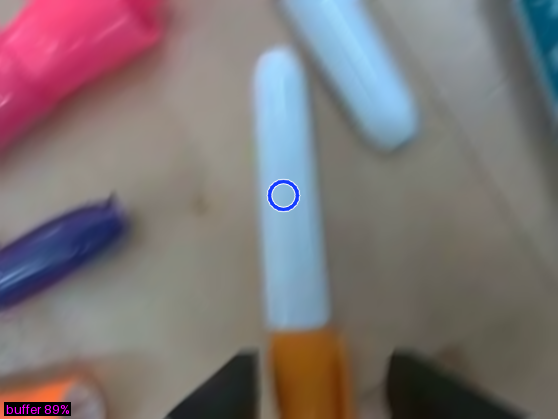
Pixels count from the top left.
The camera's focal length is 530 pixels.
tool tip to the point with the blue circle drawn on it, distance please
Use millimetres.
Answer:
approx 38mm
